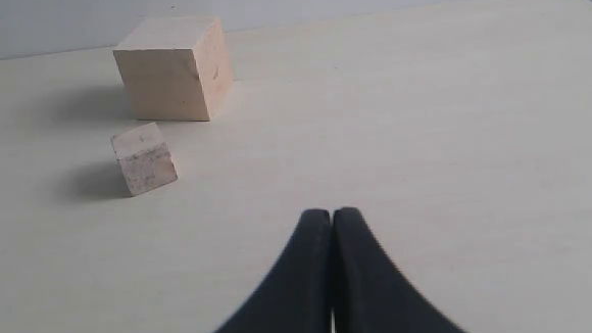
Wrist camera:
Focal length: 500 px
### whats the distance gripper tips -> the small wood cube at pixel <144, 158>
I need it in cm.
The small wood cube at pixel <144, 158> lies roughly 30.5 cm from the fingertips.

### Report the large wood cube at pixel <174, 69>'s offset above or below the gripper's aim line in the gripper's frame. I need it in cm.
For the arm to point straight at the large wood cube at pixel <174, 69>, its up/down shift in the tool frame is 5.5 cm down.

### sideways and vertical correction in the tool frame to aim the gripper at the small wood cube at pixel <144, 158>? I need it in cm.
To line the gripper up with the small wood cube at pixel <144, 158> in its own frame, it should move 13.8 cm to the left and 10.1 cm down.

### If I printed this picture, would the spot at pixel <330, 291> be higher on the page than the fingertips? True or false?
False.

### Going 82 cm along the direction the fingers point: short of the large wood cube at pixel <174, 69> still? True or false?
False.

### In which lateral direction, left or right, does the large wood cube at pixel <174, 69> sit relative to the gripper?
Measured against the claw, the large wood cube at pixel <174, 69> lies left.

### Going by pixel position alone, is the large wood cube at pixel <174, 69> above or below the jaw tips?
The large wood cube at pixel <174, 69> appears above the jaw tips in the photo.

